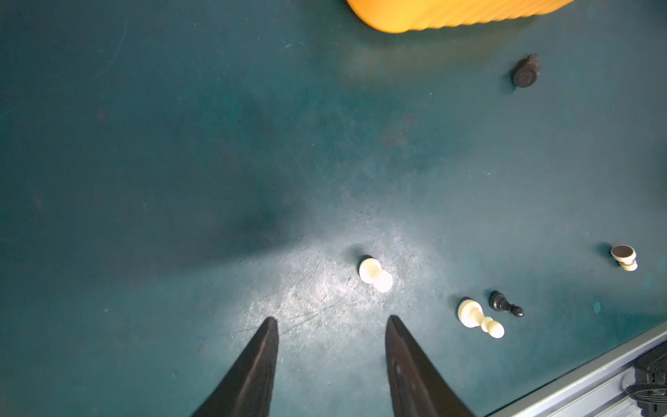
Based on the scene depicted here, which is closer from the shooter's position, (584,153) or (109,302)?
(109,302)

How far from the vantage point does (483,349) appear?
8.19 inches

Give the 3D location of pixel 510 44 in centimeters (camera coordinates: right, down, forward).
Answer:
(15.7, -13.0, 20.2)

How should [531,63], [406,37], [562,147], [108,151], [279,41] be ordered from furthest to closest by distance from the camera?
[562,147] → [531,63] → [406,37] → [279,41] → [108,151]

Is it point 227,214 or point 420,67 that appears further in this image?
point 420,67

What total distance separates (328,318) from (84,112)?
0.193 metres

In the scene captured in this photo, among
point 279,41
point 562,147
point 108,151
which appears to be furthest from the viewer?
point 562,147

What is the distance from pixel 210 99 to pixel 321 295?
0.145 metres

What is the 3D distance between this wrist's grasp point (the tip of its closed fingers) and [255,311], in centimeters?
8.5

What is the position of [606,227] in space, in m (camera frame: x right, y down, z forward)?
(0.283, 0.023, 0.239)

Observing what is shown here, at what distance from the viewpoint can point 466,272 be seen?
0.657 ft

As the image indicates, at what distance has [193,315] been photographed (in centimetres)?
15.1

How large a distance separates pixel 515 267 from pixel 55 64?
0.356 meters

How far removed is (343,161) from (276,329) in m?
0.113

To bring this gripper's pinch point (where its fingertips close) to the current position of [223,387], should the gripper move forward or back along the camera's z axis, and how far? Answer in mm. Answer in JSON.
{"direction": "back", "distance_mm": 33}

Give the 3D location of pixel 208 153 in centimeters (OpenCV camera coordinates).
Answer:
(-7.8, -3.0, 14.9)

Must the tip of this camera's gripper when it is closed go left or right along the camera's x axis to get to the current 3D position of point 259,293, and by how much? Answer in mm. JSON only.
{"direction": "left", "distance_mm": 49}

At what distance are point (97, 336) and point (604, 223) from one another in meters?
0.435

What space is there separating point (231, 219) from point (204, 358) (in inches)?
3.44

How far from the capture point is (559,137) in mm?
220

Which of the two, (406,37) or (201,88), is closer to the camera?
(201,88)

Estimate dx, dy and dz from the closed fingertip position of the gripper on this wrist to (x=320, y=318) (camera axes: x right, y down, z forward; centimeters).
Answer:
(-0.8, 2.8, 7.6)

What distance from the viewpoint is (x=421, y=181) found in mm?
186

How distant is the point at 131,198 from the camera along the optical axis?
0.459ft

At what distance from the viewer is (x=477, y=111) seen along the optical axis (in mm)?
197

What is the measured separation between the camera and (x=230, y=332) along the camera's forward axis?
15.6 cm

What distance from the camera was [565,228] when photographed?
22.6cm
